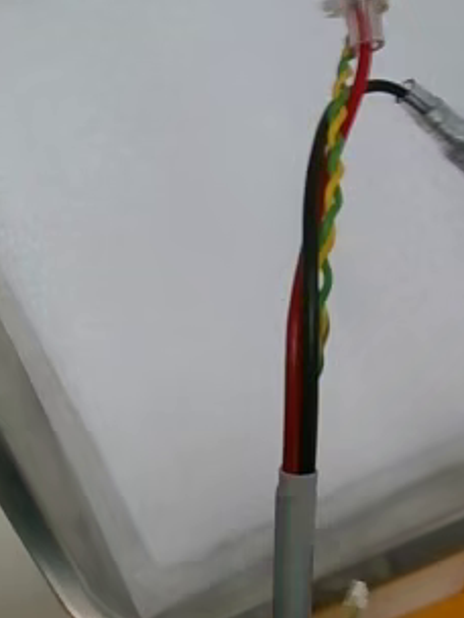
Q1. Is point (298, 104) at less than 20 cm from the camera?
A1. no

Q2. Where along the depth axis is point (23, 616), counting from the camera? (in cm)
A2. 29.1

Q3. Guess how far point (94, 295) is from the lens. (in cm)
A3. 25.8

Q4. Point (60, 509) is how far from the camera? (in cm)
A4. 25.6

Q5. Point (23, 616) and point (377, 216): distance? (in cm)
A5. 18.8

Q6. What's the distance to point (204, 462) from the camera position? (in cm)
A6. 26.7

